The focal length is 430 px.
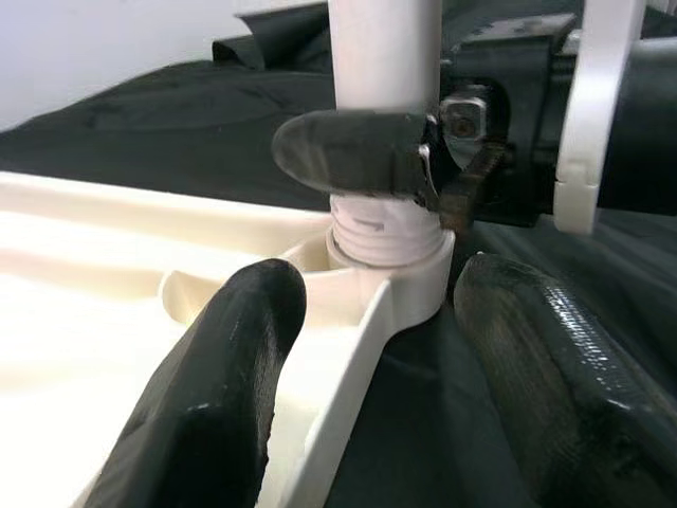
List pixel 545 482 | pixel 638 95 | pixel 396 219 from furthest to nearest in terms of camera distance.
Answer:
pixel 396 219 → pixel 638 95 → pixel 545 482

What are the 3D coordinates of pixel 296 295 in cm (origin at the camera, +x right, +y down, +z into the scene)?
(-1.0, 1.0, 9.6)

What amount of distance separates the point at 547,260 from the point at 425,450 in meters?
0.14

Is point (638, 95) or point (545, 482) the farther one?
point (638, 95)

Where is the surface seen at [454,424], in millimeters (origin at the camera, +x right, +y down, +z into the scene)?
(41, 64, 158)

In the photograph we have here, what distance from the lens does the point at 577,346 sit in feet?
0.20

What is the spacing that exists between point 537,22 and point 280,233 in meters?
0.13

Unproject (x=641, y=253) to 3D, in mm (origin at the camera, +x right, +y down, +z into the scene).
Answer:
(173, 1, 249)

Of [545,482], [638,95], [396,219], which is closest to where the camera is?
[545,482]

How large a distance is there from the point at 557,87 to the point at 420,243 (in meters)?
0.08

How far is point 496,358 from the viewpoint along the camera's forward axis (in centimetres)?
7.9

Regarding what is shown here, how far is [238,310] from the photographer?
0.07 metres

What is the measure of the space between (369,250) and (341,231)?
0.01m

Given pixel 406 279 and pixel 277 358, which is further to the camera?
pixel 406 279

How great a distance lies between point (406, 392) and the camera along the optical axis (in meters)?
0.17

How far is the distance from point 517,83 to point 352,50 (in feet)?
0.17

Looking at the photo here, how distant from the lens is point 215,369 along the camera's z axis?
0.06 m

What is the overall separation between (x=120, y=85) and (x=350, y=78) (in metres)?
0.49

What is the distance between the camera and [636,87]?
104mm

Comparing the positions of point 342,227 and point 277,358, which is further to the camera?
point 342,227

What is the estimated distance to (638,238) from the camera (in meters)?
0.26

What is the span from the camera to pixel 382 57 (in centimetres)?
13.4

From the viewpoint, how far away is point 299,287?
100 mm
